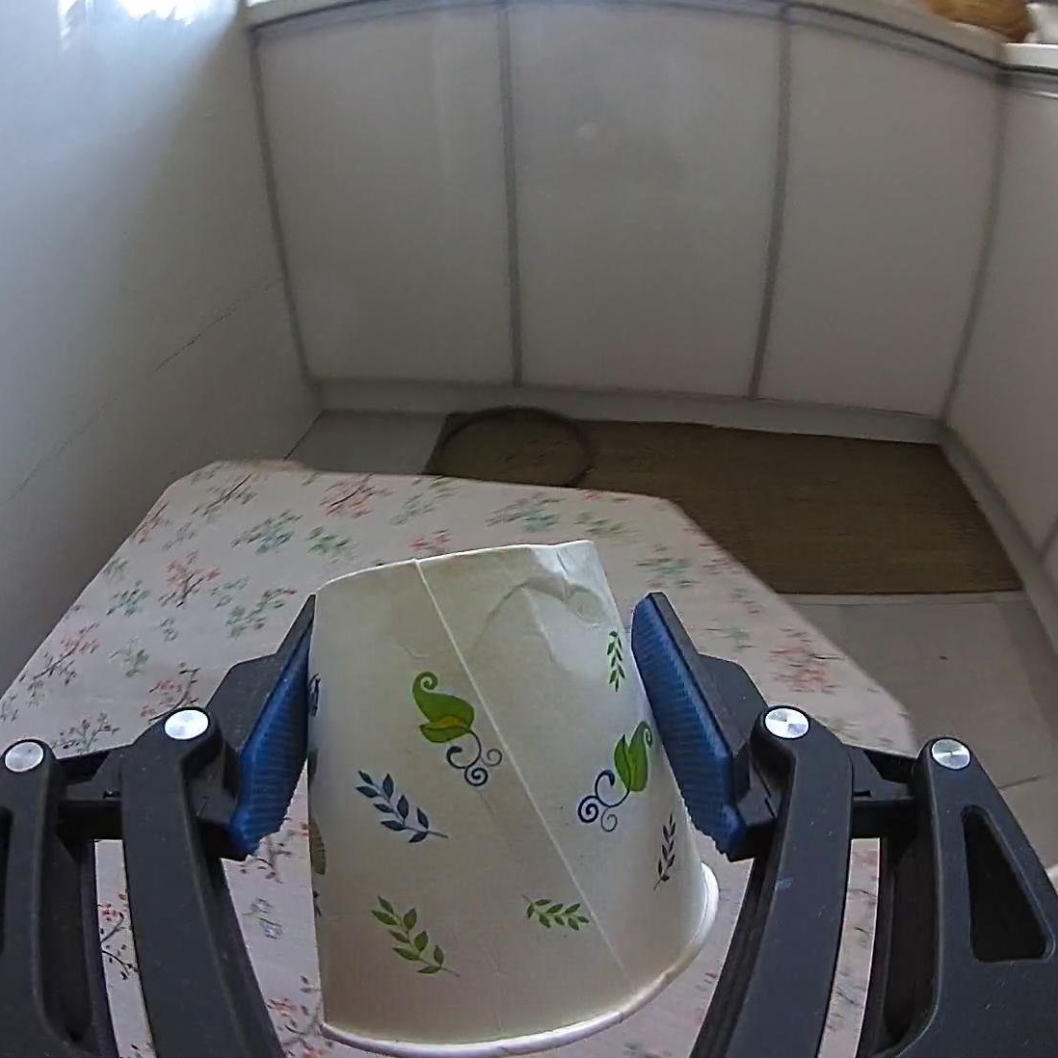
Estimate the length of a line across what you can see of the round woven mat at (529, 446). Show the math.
Real size: about 26.6 cm
Edges: (439, 440), (593, 451)
Size in pixels = sqrt((593 - 439)^2 + (451 - 440)^2) = 154 px
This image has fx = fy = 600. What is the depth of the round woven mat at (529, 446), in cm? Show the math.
Depth = focal length * real size / size in pixels = 600 * 26.6 / 154 = 103.6 cm
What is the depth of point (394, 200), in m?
0.852
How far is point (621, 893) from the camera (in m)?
0.071
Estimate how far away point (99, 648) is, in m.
0.348
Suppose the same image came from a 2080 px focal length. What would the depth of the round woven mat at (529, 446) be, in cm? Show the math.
Depth = focal length * real size / size in pixels = 2080 * 26.6 / 154 = 359.3 cm
